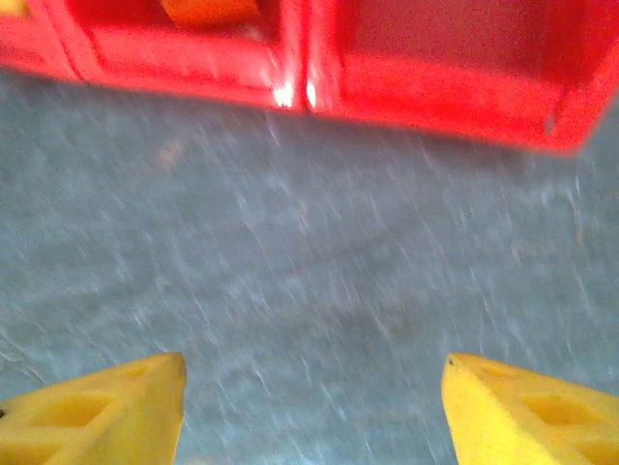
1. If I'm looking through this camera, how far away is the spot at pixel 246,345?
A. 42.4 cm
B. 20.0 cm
B. 20.0 cm
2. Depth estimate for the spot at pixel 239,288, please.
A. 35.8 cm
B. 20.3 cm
B. 20.3 cm
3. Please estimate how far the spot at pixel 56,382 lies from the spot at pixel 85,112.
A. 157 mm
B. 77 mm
A. 157 mm
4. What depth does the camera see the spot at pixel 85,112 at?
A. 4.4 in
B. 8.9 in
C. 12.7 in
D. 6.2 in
B. 8.9 in
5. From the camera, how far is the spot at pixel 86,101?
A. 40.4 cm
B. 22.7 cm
B. 22.7 cm
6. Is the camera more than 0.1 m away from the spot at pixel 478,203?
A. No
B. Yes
B. Yes
